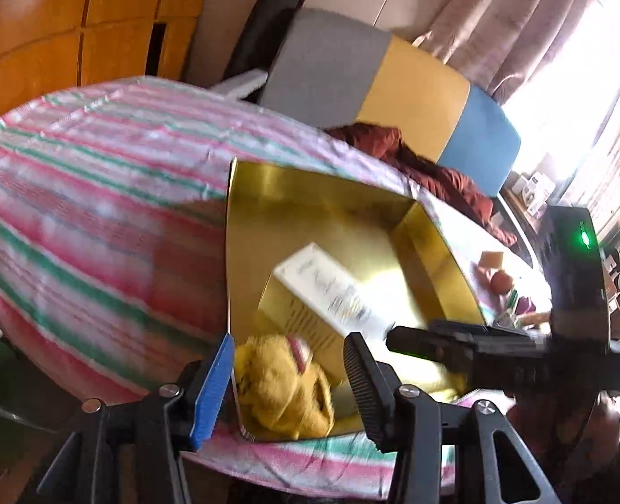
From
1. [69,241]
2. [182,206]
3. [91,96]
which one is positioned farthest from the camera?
[91,96]

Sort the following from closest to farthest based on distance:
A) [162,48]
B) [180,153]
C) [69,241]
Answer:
[69,241]
[180,153]
[162,48]

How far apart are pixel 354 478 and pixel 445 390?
141 mm

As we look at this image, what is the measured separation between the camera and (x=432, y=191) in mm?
655

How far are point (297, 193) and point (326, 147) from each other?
0.21 metres

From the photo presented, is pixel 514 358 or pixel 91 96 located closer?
pixel 514 358

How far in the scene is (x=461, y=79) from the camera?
0.83 metres

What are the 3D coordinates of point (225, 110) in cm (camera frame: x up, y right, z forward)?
(28.9, -16.5, 48.4)

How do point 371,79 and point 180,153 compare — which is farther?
point 371,79

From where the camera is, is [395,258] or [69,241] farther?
[395,258]

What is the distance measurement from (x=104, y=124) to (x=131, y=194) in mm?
226

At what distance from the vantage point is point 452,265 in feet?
1.04

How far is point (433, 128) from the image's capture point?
0.94 meters

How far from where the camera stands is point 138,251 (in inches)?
8.61

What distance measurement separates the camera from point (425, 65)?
2.695 ft

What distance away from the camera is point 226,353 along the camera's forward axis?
0.329ft

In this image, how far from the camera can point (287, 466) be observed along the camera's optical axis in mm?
153

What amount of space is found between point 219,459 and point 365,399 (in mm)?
133

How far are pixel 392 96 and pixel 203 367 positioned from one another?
109.4cm

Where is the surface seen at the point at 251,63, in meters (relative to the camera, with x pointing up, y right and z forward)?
(0.773, -0.219, 0.907)

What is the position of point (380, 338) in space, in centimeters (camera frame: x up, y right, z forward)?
(-6.1, 5.1, 18.3)

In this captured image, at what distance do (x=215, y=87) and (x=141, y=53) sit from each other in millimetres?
485

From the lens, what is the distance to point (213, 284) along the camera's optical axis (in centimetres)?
22.9
